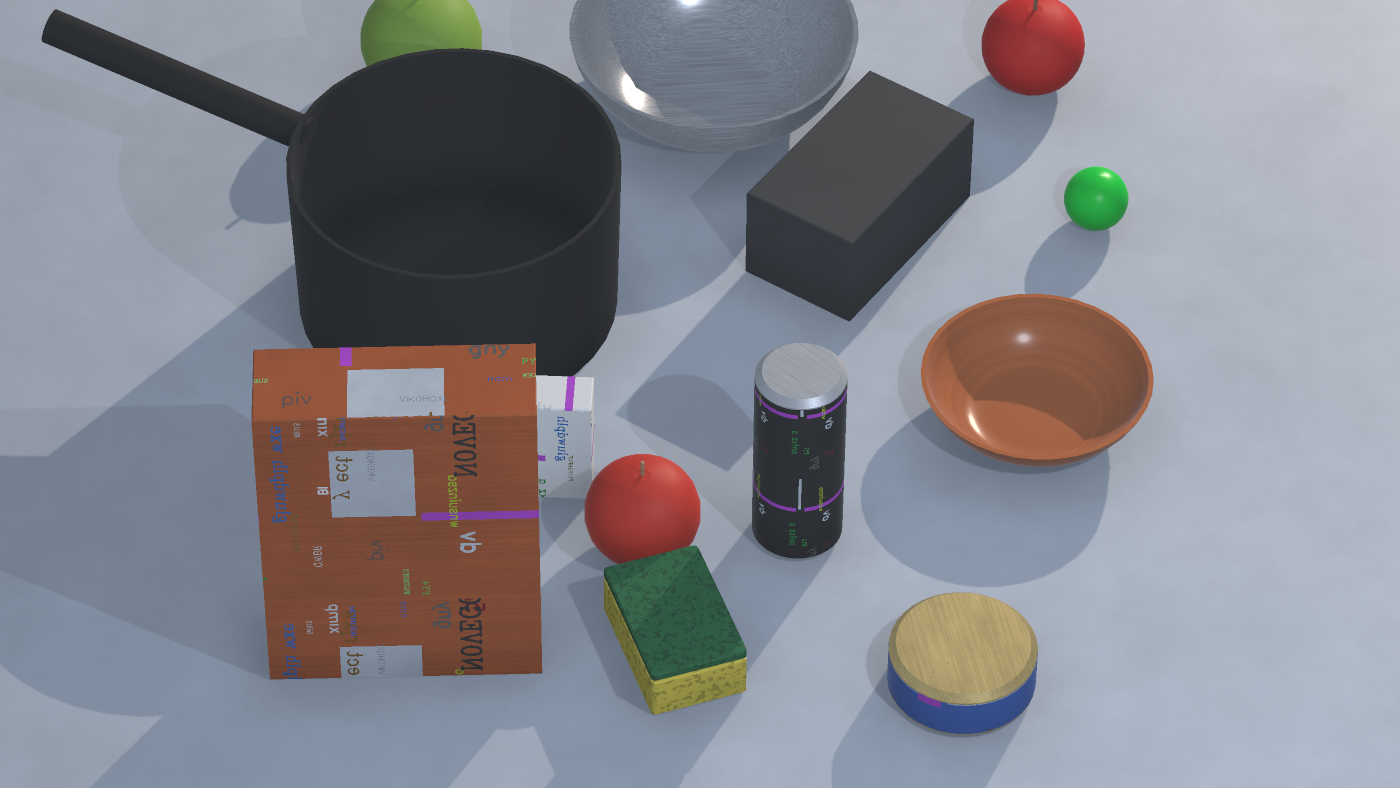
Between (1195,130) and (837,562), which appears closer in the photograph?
(837,562)

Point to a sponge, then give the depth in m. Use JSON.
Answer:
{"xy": [675, 629], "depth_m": 3.252}

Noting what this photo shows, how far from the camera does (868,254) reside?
3.46 m

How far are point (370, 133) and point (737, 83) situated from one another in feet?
0.85

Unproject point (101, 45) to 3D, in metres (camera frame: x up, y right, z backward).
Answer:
(0.210, -0.360, -3.444)

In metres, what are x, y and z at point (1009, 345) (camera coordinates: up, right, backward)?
(0.029, 0.187, -3.447)

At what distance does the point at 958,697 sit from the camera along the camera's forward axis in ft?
10.57

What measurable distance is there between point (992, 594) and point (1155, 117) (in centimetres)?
42.4

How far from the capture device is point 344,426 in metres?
3.12

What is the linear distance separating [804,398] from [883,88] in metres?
0.34

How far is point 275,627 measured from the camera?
3.24m

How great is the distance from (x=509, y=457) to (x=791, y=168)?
403 millimetres

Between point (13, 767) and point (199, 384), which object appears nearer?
point (13, 767)

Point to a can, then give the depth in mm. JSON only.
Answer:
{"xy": [799, 450], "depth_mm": 3268}

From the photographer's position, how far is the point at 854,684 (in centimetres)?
327.2

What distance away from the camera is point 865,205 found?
345.2cm

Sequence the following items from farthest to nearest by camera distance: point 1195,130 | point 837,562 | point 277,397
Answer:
point 1195,130 → point 837,562 → point 277,397

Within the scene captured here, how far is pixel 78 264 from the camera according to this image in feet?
11.51

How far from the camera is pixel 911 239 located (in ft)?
11.49
